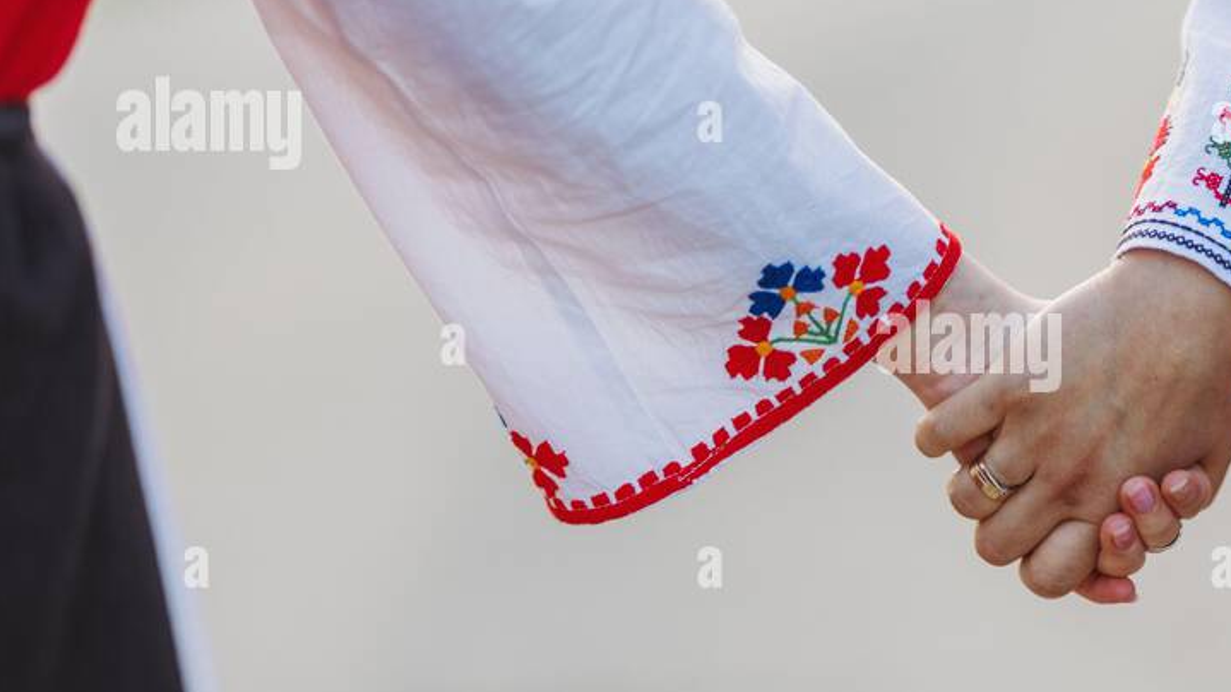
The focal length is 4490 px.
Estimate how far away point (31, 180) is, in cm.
133.0
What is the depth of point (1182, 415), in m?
1.662
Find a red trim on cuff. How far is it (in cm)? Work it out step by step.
Location: (762, 410)
Edges: (562, 521), (959, 262)
Size in pixels = √((959 − 562)² + (521 − 262)²) = 474 px
Physical size ≈ 16.7 cm
Distance = focal length × physical size ÷ size in pixels = 4490 × 16.7 ÷ 474 = 158.2 cm
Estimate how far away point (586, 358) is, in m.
1.580
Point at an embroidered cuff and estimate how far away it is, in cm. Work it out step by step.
Location: (755, 365)
Edges: (552, 513), (947, 232)
Size in pixels = √((947 − 552)² + (513 − 232)²) = 485 px
Physical size ≈ 17.1 cm
Distance = focal length × physical size ÷ size in pixels = 4490 × 17.1 ÷ 485 = 158.3 cm
